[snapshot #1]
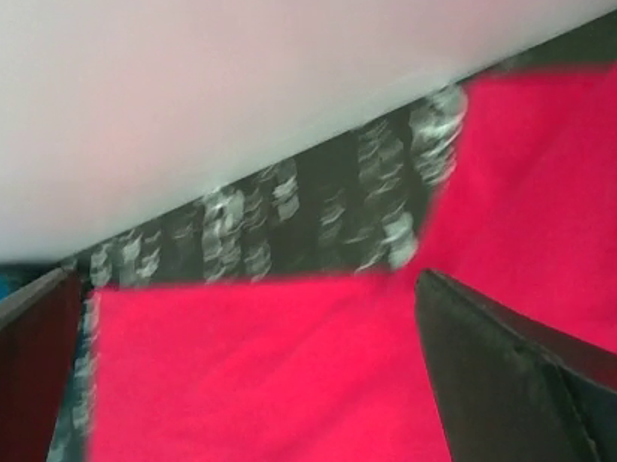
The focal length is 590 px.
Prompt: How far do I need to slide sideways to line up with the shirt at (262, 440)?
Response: Right 9 mm

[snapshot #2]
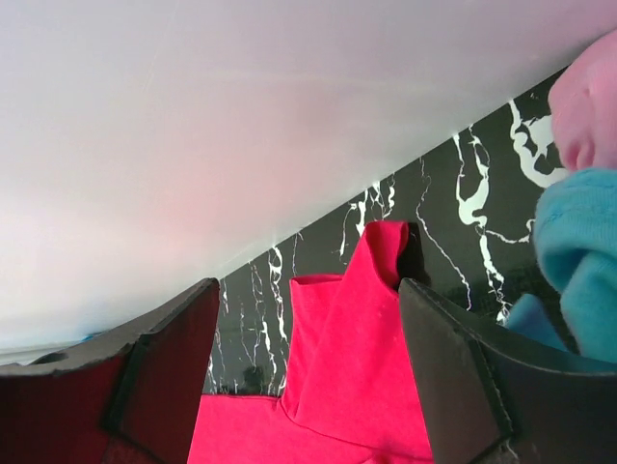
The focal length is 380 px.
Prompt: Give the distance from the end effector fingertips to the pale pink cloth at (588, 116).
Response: 130 mm

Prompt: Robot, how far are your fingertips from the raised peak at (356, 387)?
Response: 147 mm

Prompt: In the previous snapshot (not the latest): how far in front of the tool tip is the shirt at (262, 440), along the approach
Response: 61 mm

